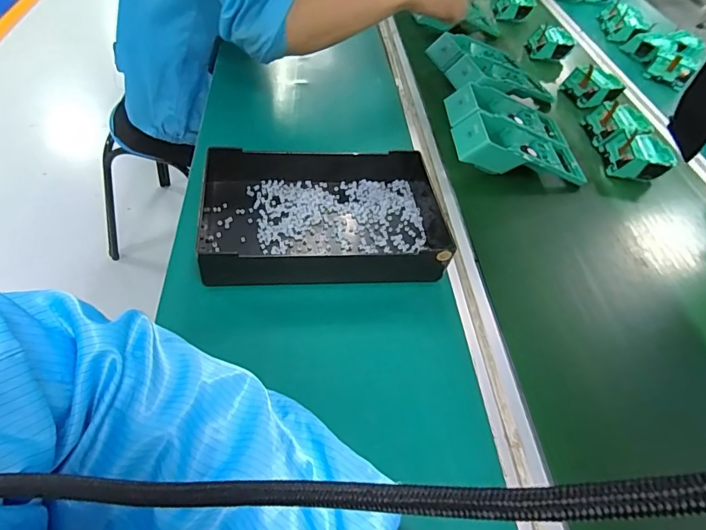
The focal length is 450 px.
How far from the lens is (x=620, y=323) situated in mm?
959

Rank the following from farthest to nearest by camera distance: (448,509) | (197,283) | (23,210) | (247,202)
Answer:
1. (23,210)
2. (247,202)
3. (197,283)
4. (448,509)

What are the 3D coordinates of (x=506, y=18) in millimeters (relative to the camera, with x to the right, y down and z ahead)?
(345, -565, 1018)

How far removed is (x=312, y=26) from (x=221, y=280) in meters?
0.363

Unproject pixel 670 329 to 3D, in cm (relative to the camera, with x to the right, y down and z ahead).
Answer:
(60.0, 11.9, 91.7)

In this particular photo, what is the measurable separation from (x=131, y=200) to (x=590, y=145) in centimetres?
135.5

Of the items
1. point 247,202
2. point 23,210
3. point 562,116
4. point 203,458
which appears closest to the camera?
point 203,458

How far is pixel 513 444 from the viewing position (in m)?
0.406

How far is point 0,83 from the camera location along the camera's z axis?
68.57 inches

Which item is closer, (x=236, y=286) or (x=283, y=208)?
(x=236, y=286)

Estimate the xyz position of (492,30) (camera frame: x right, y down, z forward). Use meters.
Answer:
(0.297, -0.505, 0.959)

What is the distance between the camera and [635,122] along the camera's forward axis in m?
0.731

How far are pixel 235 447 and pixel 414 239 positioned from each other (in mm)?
306

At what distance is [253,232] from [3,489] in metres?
0.397

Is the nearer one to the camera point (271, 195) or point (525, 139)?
point (271, 195)

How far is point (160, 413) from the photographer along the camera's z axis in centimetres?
29.3

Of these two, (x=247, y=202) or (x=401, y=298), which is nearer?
(x=401, y=298)

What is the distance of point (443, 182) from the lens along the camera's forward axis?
62.4 cm

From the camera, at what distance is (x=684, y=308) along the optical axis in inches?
35.87

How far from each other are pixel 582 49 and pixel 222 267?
37.60 inches

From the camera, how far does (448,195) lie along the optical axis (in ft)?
2.011

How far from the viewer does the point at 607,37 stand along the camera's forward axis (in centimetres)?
101.9

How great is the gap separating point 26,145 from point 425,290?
192.3 cm
